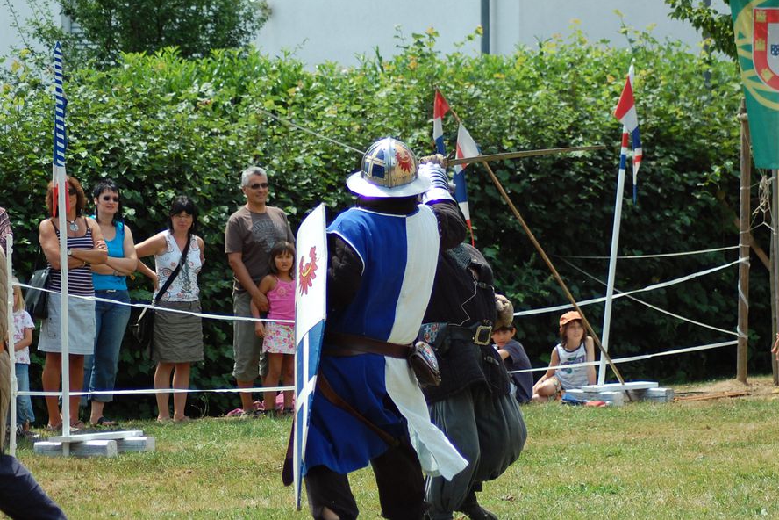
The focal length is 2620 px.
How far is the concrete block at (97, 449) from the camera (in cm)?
1528.9
